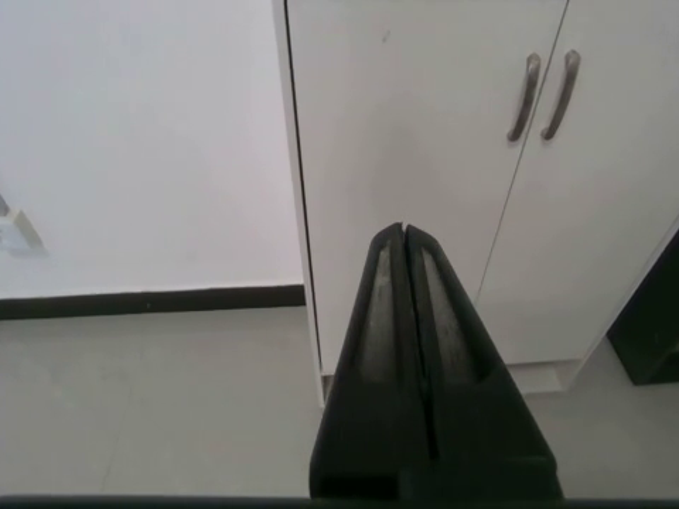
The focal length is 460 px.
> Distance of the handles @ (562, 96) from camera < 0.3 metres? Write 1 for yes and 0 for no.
0
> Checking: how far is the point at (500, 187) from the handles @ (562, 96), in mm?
112 millimetres
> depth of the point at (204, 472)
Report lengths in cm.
80.3 centimetres
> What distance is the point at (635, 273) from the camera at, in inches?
24.5 inches
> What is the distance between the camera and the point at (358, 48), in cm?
37.9 centimetres
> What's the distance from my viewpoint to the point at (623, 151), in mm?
475 millimetres
